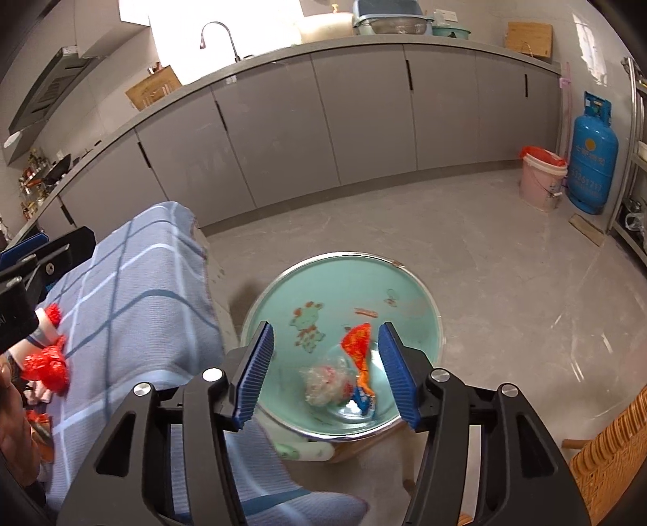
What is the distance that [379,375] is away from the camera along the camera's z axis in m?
0.390

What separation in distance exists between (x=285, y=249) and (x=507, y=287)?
2.863 ft

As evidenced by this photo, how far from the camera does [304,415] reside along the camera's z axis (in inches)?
10.81

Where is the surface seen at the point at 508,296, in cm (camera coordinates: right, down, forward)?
(59.4, 9.8, 63.9)

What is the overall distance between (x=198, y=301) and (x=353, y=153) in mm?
1016

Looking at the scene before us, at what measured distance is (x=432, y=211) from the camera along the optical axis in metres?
1.019

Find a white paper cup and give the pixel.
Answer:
(44, 329)

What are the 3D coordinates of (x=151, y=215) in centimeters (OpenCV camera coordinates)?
(-32.9, -9.6, 38.7)

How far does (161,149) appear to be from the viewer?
2.912 ft

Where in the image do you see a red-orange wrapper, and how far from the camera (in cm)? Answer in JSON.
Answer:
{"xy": [358, 348], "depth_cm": 40.0}

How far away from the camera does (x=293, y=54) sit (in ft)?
2.367

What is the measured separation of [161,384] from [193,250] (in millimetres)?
277

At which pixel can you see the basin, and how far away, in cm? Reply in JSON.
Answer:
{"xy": [323, 279], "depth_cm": 34.2}

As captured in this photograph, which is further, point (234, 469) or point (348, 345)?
point (348, 345)

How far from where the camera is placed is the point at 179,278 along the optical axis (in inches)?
10.33

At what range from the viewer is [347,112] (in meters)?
0.931

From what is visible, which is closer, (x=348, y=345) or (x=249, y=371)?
(x=249, y=371)

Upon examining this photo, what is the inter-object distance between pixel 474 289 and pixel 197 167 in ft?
4.067

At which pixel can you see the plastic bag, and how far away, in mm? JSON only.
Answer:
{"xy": [325, 382], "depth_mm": 366}

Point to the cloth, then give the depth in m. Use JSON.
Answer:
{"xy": [133, 283], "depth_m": 0.230}

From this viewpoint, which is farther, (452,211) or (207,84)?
(452,211)

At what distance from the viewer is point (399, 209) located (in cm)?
107.8
